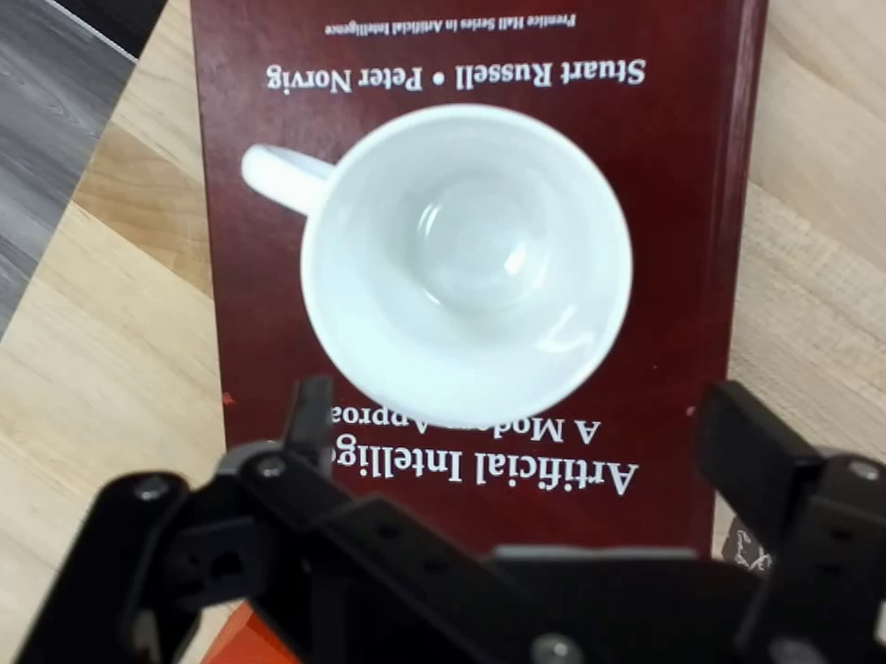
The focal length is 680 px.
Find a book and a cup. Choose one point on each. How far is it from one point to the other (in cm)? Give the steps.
Book: pixel (629, 72), depth: about 22.8 cm
Cup: pixel (465, 252), depth: about 24.7 cm
Difference in the image plane: about 7.9 cm
Depth difference = 24.7 - 22.8 = 1.9 cm
Straight-line distance = sqrt(difference in the image plane^2 + depth difference^2) = sqrt(7.9^2 + 1.9^2) = 8.1 cm
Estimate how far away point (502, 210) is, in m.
0.24
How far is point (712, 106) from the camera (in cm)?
22.6
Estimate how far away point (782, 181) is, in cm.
26.0
